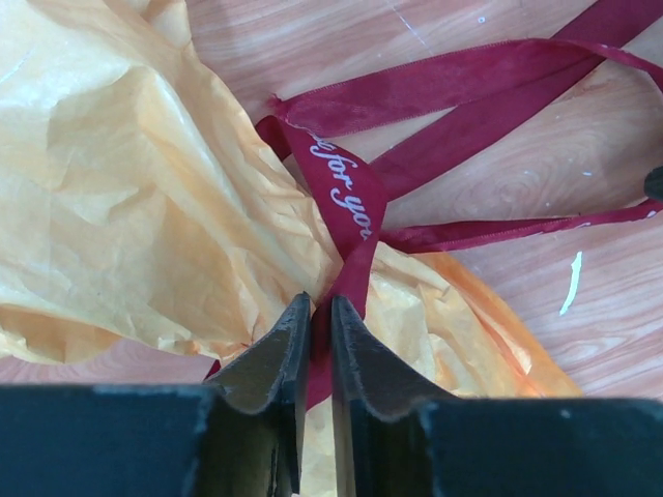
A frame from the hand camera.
Seen from the camera, point 191,353 lies at a depth of 6 inches.
The depth at point 110,125 is 5 inches.
Ranking point 574,66 and point 363,168 by depth, the farther comes out as point 574,66.
Along the camera's viewing axis, point 527,148 is 9 inches out.
